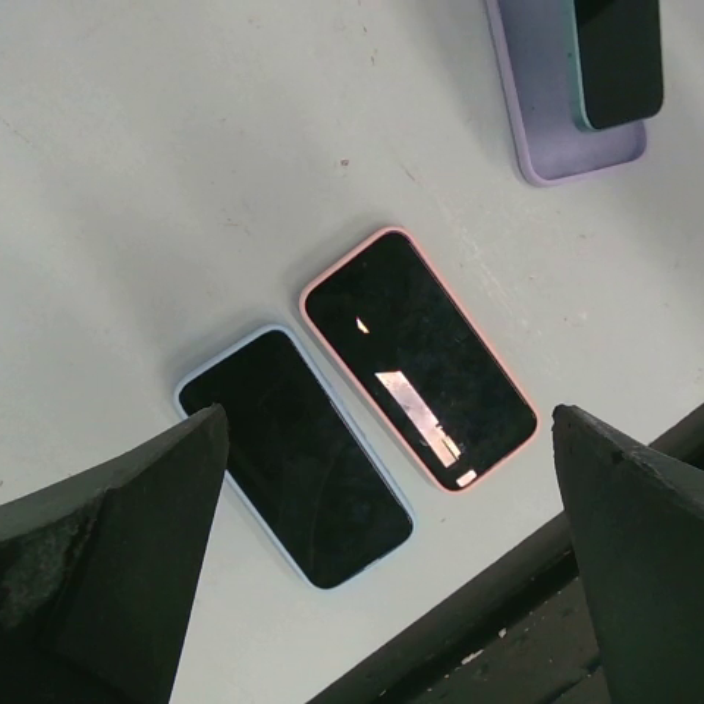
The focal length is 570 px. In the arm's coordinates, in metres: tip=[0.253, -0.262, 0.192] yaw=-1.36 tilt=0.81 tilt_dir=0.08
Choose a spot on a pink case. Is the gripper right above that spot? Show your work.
Pink case: at (415, 361)
Spot straight below the gripper: (349, 365)
Offset right in the picture ≈ 0.037 m
Offset up in the picture ≈ 0.001 m
Picture right, in the arm's axes = (cos(yaw), sin(yaw)) = (cos(-1.36), sin(-1.36)) = (0.209, -0.978)
Picture up, in the arm's axes = (-sin(yaw), cos(yaw)) = (0.978, 0.209)
Move = offset right × picture right + offset up × picture up = 0.037 × (0.209, -0.978) + 0.001 × (0.978, 0.209) = (0.009, -0.036) m
New position = tip + move = (0.253, -0.262) + (0.009, -0.036) = (0.262, -0.298) m
Distance to move = √(0.009² + (-0.036)²) = 0.037 m
Lined up (within 0.02 m)? 0.037 ≥ 0.02, so no
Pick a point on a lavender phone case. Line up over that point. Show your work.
Lavender phone case: at (566, 153)
Spot straight below the gripper: (349, 365)
Offset right in the picture ≈ 0.127 m
Offset up in the picture ≈ 0.121 m
Picture right, in the arm's axes = (cos(yaw), sin(yaw)) = (cos(-1.36), sin(-1.36)) = (0.209, -0.978)
Picture up, in the arm's axes = (-sin(yaw), cos(yaw)) = (0.978, 0.209)
Move = offset right × picture right + offset up × picture up = 0.127 × (0.209, -0.978) + 0.121 × (0.978, 0.209) = (0.145, -0.099) m
New position = tip + move = (0.253, -0.262) + (0.145, -0.099) = (0.398, -0.361) m
Distance to move = √(0.145² + (-0.099)²) = 0.176 m
Lined up before the move (within 0.02 m)? 0.176 ≥ 0.02, so no
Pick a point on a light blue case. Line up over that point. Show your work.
Light blue case: at (295, 455)
Spot straight below the gripper: (349, 365)
Offset right in the picture ≈ -0.031 m
Offset up in the picture ≈ -0.051 m
Picture right, in the arm's axes = (cos(yaw), sin(yaw)) = (cos(-1.36), sin(-1.36)) = (0.209, -0.978)
Picture up, in the arm's axes = (-sin(yaw), cos(yaw)) = (0.978, 0.209)
Move = offset right × picture right + offset up × picture up = -0.031 × (0.209, -0.978) + (-0.051) × (0.978, 0.209) = (-0.056, 0.020) m
New position = tip + move = (0.253, -0.262) + (-0.056, 0.020) = (0.197, -0.242) m
Distance to move = √((-0.056)² + 0.020²) = 0.059 m
Lined up before the move (within 0.02 m)? 0.059 ≥ 0.02, so no
